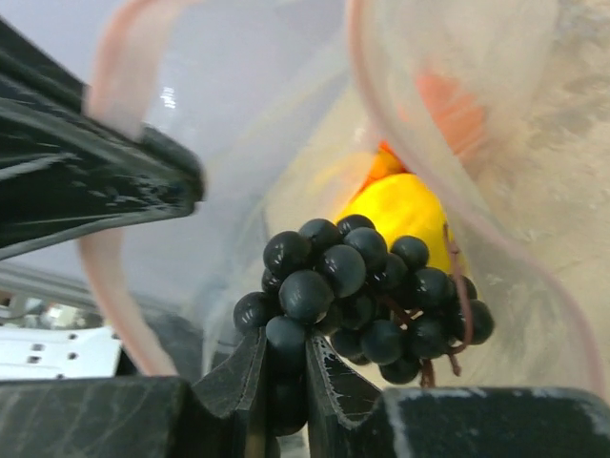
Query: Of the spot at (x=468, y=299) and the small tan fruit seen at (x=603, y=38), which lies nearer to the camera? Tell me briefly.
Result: I can't answer that: there isn't a small tan fruit in the photo.
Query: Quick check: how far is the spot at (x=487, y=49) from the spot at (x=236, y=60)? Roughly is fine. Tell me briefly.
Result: Straight line: 285 mm.
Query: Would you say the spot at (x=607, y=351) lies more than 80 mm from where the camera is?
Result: yes
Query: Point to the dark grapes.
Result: (x=359, y=296)
